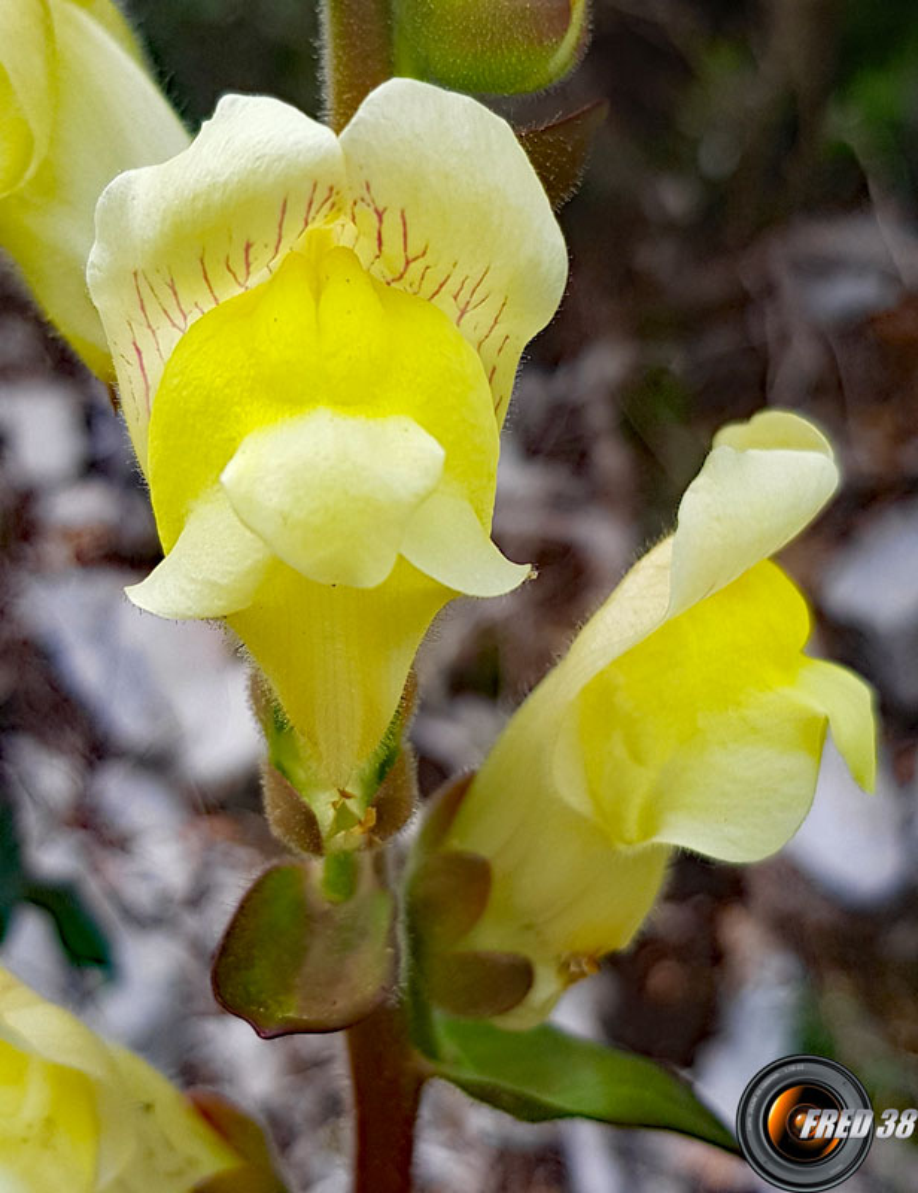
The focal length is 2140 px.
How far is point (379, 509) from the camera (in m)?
0.095
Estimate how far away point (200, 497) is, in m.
0.101
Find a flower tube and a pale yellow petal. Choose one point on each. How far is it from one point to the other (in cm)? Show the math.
Flower tube: pixel (327, 383), depth ≈ 9.9 cm
Pale yellow petal: pixel (204, 233), depth ≈ 10.1 cm
Gap across the image ≈ 0.9 cm
Depth gap = 10.1 − 9.9 = 0.2 cm
Straight-line distance = √(gap across the image² + depth gap²) = √(0.9² + 0.2²) = 0.9 cm
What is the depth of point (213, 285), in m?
0.104
